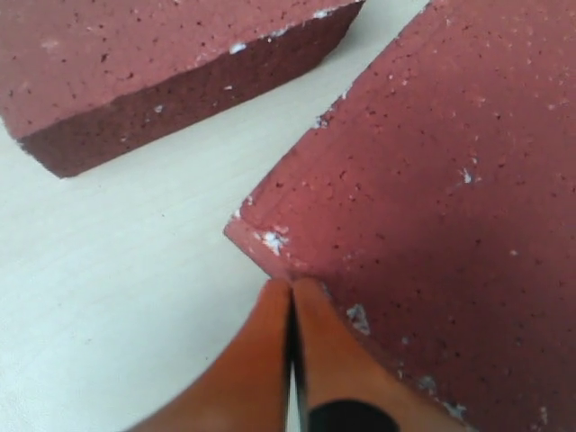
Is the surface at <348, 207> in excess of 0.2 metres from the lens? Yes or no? no
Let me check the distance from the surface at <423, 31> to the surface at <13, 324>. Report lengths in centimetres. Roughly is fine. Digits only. 17
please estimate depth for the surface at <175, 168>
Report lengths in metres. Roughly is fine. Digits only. 0.17
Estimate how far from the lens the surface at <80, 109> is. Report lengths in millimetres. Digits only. 126
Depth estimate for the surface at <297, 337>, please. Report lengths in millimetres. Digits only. 96
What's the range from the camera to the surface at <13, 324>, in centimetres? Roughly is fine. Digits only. 15
